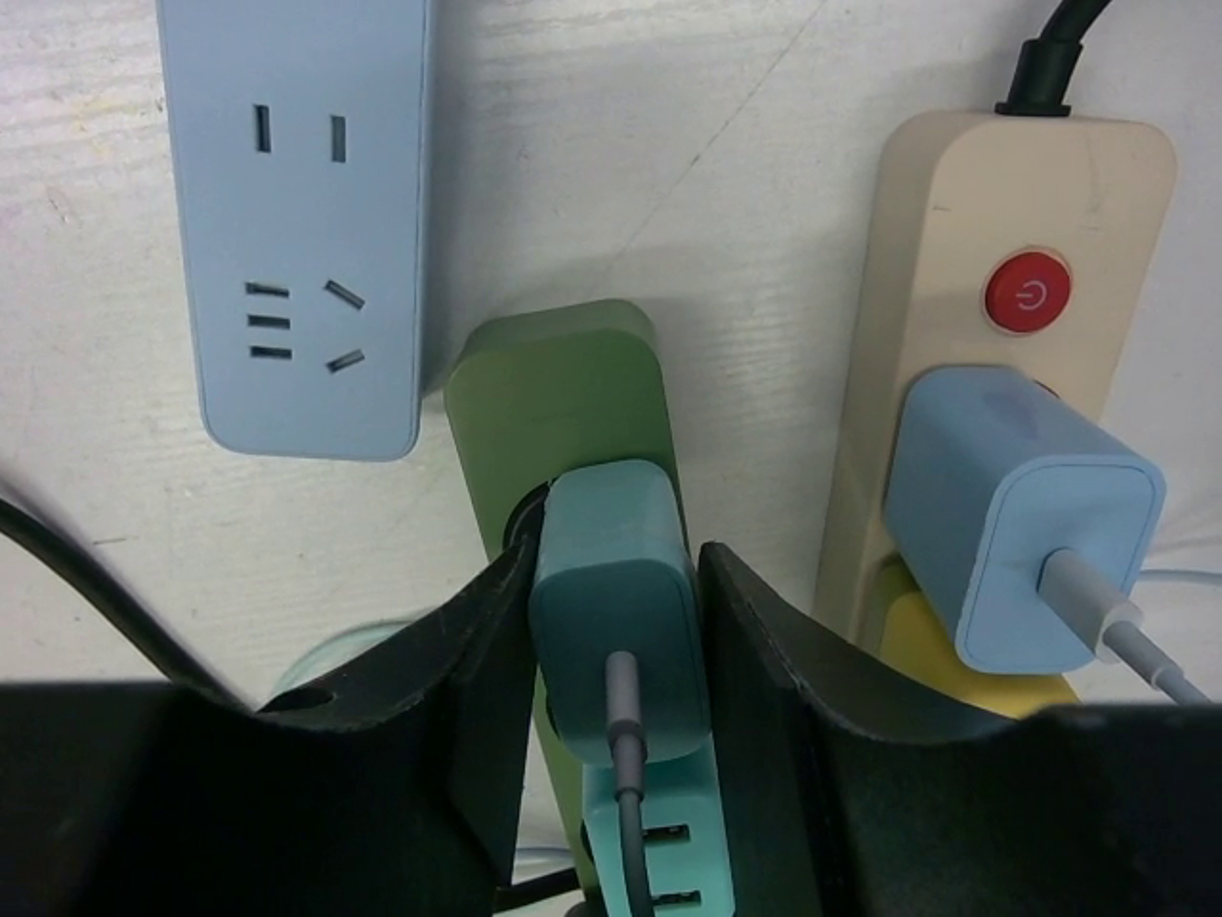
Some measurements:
the red switch physical width ... 0.016 m
the teal plug camera depth ... 0.122 m
proximity winner the beige strip near (1012, 211) vs the pale blue charger ... the pale blue charger
the red switch depth value ... 0.145 m
the light blue strip near (306, 211) z-depth ... 0.137 m
